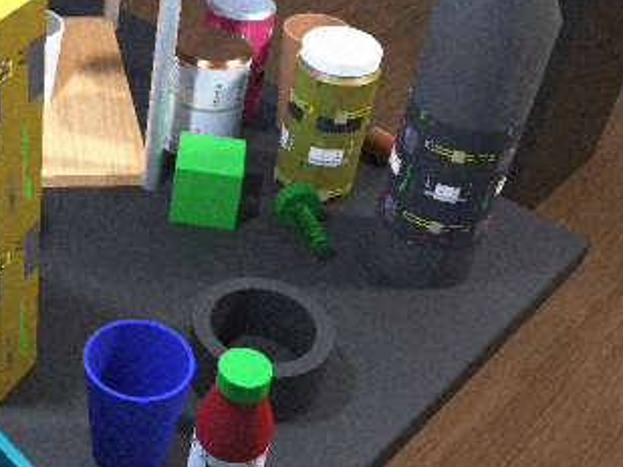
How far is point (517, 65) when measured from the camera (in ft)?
2.521

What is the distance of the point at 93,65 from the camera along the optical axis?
105.9 cm

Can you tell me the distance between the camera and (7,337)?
2.222 ft

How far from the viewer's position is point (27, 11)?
54.7 centimetres

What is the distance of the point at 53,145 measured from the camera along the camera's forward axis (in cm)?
93.4
